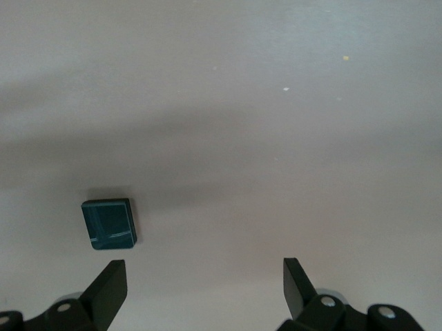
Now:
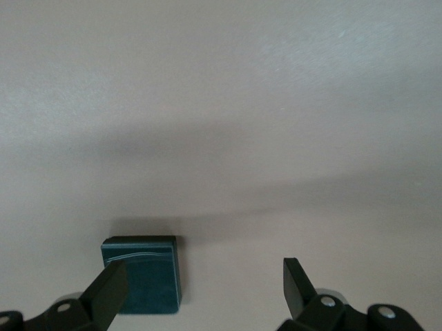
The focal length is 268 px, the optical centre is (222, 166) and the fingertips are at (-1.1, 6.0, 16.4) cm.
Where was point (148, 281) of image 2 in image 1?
[111, 227]
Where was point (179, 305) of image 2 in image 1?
[134, 243]
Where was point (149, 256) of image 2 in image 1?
[112, 211]
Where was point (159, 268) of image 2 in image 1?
[119, 218]
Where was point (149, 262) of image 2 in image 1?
[113, 214]
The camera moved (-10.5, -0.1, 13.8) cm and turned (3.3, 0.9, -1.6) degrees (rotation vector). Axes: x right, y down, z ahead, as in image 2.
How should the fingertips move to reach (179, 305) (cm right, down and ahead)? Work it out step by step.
Same point in image 1: (134, 243)
Lens distortion: small
Corrected for the turn = (134, 243) rotated by (-3.3, -0.9, 1.6) degrees = (125, 258)
Parallax in x = 125 − 179 = -54 px
Pixels from centre = 125 − 222 = -97 px
Depth = (focal length × move right − pixels from centre × move ahead) / parallax = (268 × (-10.5) − (-97) × 13.8) / (-54) = (-2814 − (-1338.6)) / (-54) = -1475.4 / (-54) = 27.3 cm
Right of the camera = (x − centre x) × depth / focal length = (179 − 222) × 27.3 / 268 = -4.4 cm
Down from the camera = (y − centre y) × depth / focal length = (305 − 166) × 27.3 / 268 = 14.2 cm
Offset = (right, down, depth) − fingertips = (-4.4, 14.2, 27.3) − (-1.1, 6.0, 16.4) = (-3.3, 8.2, 10.9) cm
If I closed now, would that point be between the fingertips? no
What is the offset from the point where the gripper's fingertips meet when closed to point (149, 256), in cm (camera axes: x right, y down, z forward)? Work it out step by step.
Same point in image 1: (112, 211)
Lens distortion: small
Corrected for the turn = (112, 211) rotated by (-3.3, -0.9, 1.6) degrees = (104, 224)
Parallax in x = 104 − 149 = -45 px
Pixels from centre = 104 − 222 = -118 px
Depth = (focal length × move right − pixels from centre × move ahead) / parallax = (268 × (-10.5) − (-118) × 13.8) / (-45) = (-2814 − (-1628.4)) / (-45) = -1185.6 / (-45) = 26.3 cm
Right of the camera = (x − centre x) × depth / focal length = (149 − 222) × 26.3 / 268 = -7.2 cm
Down from the camera = (y − centre y) × depth / focal length = (256 − 166) × 26.3 / 268 = 8.8 cm
Offset = (right, down, depth) − fingertips = (-7.2, 8.8, 26.3) − (-1.1, 6.0, 16.4) = (-6.1, 2.8, 9.9) cm
If I closed now, would that point be between the fingertips? no
